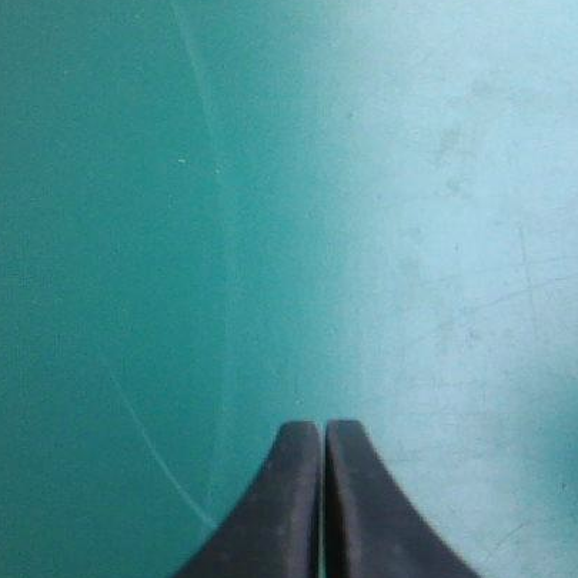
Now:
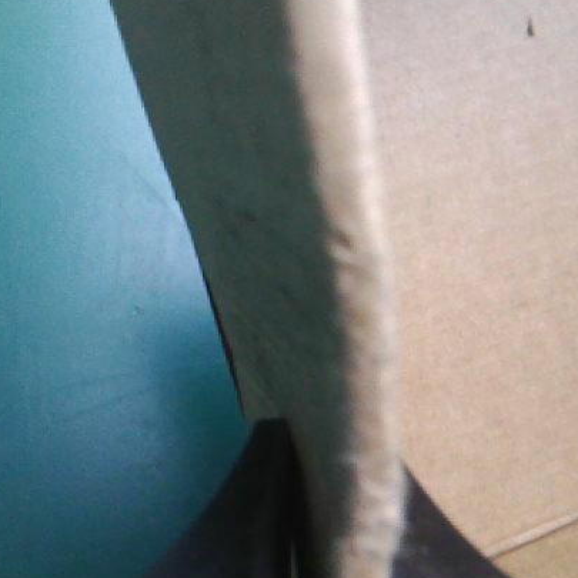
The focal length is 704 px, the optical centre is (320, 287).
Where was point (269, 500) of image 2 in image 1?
on the gripper
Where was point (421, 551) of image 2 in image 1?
on the gripper
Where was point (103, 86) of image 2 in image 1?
out of view
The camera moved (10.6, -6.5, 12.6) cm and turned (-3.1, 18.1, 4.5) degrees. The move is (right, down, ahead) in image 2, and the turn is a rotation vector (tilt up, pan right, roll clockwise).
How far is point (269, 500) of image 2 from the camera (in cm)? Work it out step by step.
Match in image 1: it moves with the camera, so can't triangulate
Depth ≈ 8.9 cm
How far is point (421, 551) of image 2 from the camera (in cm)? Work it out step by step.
Match in image 1: it moves with the camera, so can't triangulate
Depth ≈ 7.8 cm
